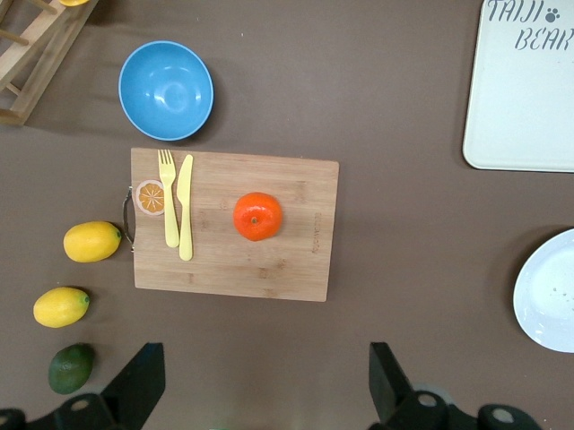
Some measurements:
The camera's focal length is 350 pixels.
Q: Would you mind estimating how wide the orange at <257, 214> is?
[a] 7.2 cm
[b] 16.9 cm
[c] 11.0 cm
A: a
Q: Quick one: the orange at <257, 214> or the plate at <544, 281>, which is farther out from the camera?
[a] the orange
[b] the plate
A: b
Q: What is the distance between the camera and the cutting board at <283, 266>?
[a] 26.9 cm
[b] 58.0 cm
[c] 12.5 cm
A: b
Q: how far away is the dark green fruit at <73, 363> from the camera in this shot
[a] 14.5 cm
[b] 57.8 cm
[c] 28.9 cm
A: b
